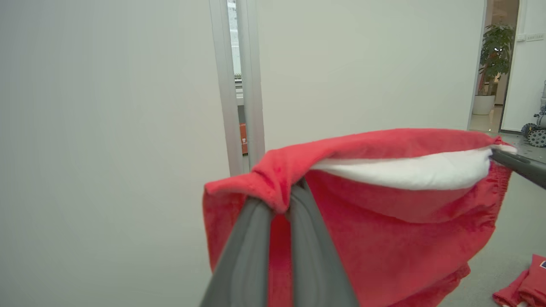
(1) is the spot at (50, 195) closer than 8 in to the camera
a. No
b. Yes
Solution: a.
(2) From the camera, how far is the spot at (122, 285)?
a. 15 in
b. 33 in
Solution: a.
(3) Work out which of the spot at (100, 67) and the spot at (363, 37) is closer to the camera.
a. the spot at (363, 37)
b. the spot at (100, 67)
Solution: b.
